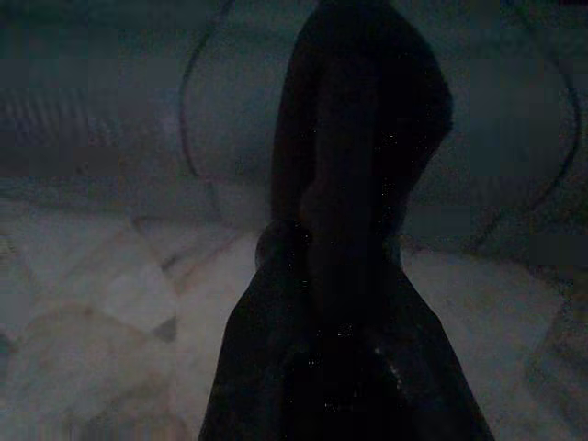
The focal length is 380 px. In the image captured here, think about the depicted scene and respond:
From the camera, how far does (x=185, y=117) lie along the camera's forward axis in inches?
19.10

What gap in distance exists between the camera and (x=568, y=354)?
2.191 feet

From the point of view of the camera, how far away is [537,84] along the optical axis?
1.505 ft

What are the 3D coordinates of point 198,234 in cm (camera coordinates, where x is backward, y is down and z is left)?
(-83.3, 3.0, 21.9)

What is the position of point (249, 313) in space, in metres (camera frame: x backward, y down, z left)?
(-0.064, 0.016, 0.008)

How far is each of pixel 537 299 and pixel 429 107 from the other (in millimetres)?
827

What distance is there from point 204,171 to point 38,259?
51.6 centimetres

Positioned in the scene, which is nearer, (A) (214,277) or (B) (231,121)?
(B) (231,121)

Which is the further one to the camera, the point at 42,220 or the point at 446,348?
the point at 42,220

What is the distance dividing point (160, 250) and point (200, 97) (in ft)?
1.430

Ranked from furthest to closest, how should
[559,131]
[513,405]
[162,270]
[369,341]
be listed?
[162,270] → [513,405] → [559,131] → [369,341]

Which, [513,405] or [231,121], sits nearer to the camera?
[231,121]

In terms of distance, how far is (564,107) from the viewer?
1.442ft

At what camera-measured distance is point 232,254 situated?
0.804m

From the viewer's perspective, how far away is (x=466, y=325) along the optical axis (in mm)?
701

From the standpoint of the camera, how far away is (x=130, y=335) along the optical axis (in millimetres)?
706

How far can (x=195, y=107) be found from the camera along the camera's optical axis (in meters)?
0.480

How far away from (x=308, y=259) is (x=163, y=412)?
2.251 ft

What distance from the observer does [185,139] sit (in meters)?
0.502

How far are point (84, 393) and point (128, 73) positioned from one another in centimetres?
54.4

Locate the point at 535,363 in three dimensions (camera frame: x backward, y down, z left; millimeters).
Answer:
(-660, 253, -425)

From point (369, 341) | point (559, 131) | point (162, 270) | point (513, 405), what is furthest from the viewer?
point (162, 270)

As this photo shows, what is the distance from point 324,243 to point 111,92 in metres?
0.516
